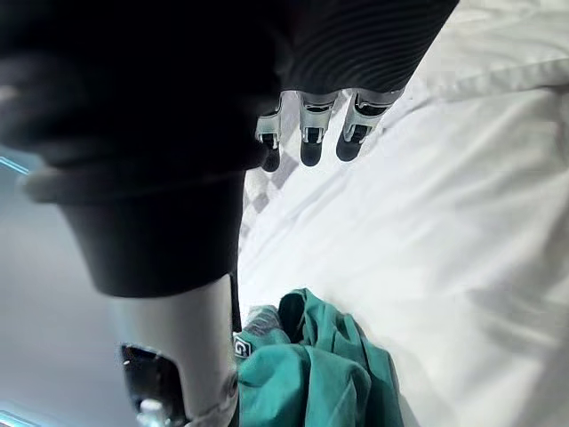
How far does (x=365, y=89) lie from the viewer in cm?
9.1

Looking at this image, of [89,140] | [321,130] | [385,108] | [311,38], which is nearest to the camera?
[89,140]

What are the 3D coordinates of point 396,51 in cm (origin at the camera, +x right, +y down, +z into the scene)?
(3.2, -4.7, 7.4)

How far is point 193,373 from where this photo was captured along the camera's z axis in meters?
0.061

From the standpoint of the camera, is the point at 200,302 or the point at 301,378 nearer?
the point at 200,302

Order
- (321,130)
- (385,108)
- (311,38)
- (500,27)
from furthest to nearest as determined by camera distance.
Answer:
(500,27) → (321,130) → (385,108) → (311,38)

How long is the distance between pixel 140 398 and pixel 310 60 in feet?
0.308

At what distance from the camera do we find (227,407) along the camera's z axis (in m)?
0.070

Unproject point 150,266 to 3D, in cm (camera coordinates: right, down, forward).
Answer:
(-2.4, 0.8, 5.1)

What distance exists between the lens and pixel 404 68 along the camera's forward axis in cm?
8.2

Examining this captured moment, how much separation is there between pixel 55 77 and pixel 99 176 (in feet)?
0.049

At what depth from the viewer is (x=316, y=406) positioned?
0.152 metres

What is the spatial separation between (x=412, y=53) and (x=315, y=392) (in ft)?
0.551

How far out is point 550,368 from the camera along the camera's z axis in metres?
0.129

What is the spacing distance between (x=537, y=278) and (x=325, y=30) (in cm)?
18.4

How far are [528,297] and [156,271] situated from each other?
7.63 inches

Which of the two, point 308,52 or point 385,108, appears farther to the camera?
point 385,108

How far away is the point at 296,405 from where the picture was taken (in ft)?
0.539

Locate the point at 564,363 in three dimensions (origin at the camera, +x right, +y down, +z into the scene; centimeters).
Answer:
(14.4, 7.1, 13.1)

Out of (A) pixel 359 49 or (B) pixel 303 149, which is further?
(B) pixel 303 149

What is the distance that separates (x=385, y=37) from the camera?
6.9 centimetres

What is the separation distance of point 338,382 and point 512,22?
1.267 feet

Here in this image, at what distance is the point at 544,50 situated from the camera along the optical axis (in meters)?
0.243
